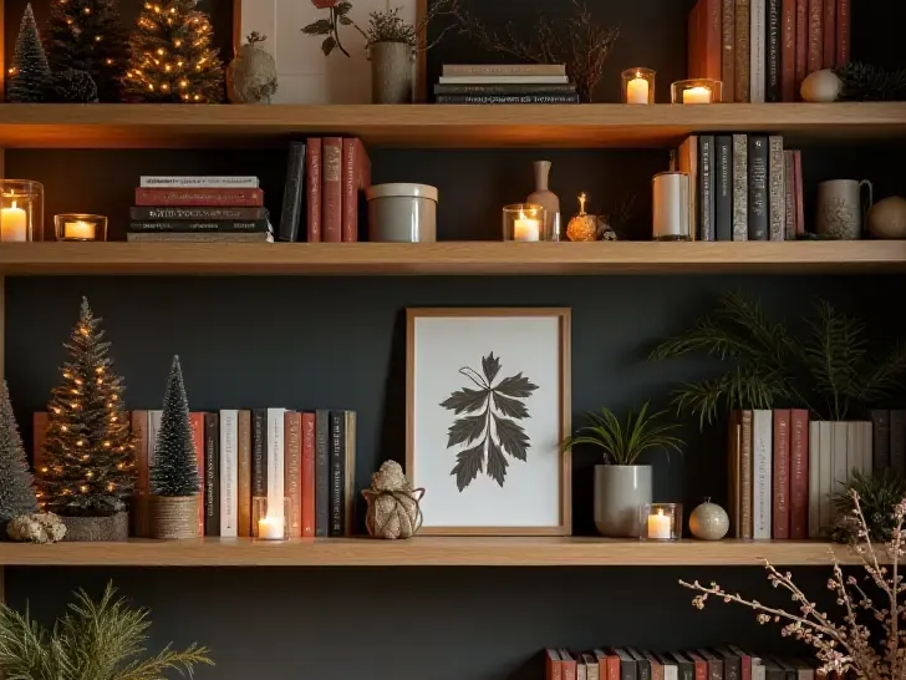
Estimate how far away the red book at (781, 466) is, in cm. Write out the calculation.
Edge pixels: (781, 409), (781, 539)
Real size ≈ 29.8 cm
Size in pixels = 539 − 409 = 130 px
Focal length ≈ 1300 px
Distance = focal length × real size ÷ size in pixels = 1300 × 29.8 ÷ 130 = 298.0 cm
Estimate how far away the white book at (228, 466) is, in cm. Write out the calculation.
Edge pixels: (228, 409), (228, 538)
Real size ≈ 30.1 cm
Size in pixels = 538 − 409 = 129 px
Distance = focal length × real size ÷ size in pixels = 1300 × 30.1 ÷ 129 = 303.3 cm
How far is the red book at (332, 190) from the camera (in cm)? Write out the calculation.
Edge pixels: (332, 137), (331, 242)
Real size ≈ 23.5 cm
Size in pixels = √((332 − 331)² + (242 − 137)²) = 105 px
Distance = focal length × real size ÷ size in pixels = 1300 × 23.5 ÷ 105 = 291.0 cm
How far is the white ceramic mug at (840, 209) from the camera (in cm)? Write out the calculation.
Edge pixels: (843, 179), (843, 240)
Real size ≈ 13.8 cm
Size in pixels = 240 − 179 = 61 px
Distance = focal length × real size ÷ size in pixels = 1300 × 13.8 ÷ 61 = 294.1 cm
